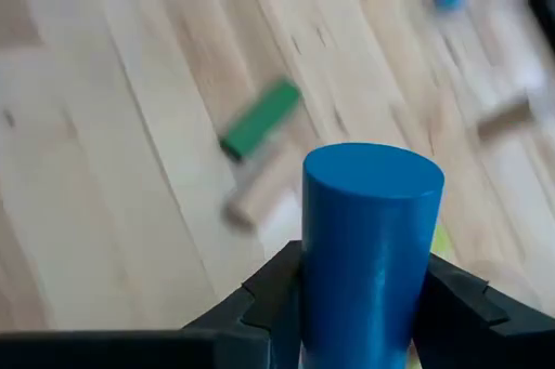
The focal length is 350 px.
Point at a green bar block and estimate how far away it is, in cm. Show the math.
Location: (258, 120)
Endpoints: (227, 153), (294, 86)
Size in the image = sqrt((294 - 227)^2 + (153 - 86)^2) = 95 px
Real size: about 7.6 cm
Distance = focal length * real size / size in the image = 350 * 7.6 / 95 = 28.0 cm
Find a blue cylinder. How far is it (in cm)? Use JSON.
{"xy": [372, 183], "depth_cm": 7.1}
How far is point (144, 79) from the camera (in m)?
0.26
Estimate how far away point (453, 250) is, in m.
0.31
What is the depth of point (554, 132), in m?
0.39
